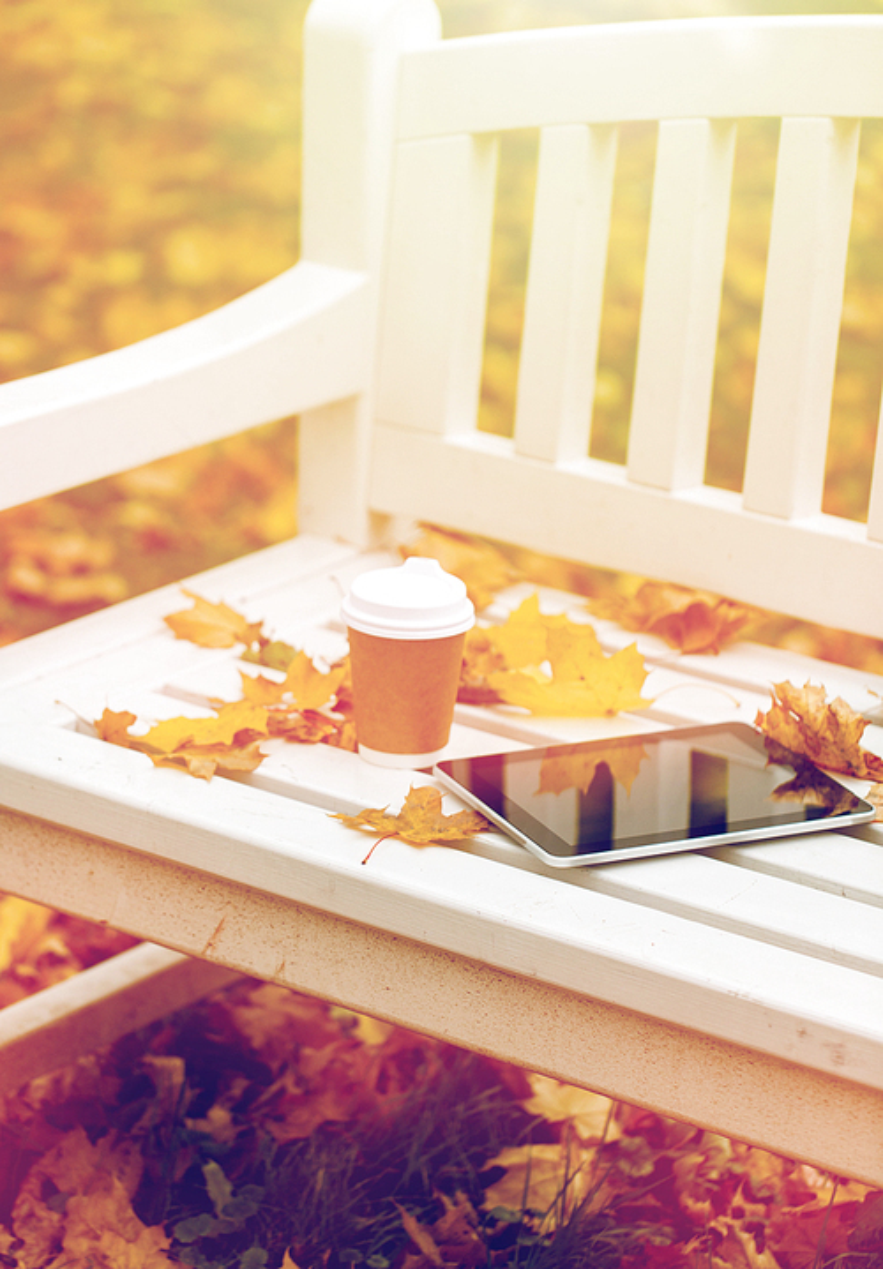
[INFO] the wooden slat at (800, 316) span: 0.28 m.
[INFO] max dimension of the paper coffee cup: 0.13 m.
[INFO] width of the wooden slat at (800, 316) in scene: 0.05 m.
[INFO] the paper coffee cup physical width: 0.07 m.
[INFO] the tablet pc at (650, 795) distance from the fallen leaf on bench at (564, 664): 0.17 m.
